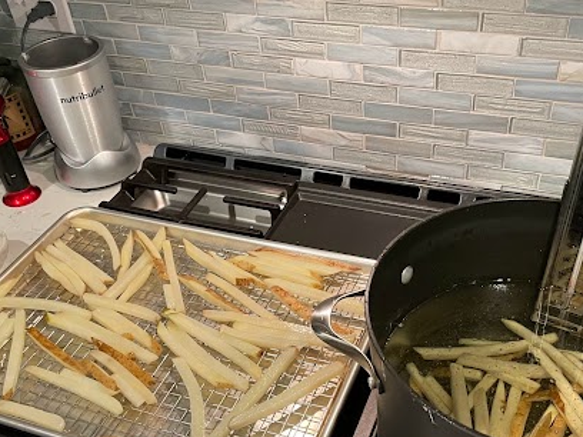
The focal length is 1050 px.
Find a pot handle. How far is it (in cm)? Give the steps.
Position in the image: (336, 340)
Edges: (320, 302), (380, 392)
Size in the image = sqrt((380 - 320)^2 + (392 - 302)^2) = 108 px
True size: about 8.4 cm
Depth = focal length * true size / size in the image = 1050 * 8.4 / 108 = 81.7 cm
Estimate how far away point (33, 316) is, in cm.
110.1
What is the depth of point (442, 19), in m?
1.083
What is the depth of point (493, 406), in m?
0.841
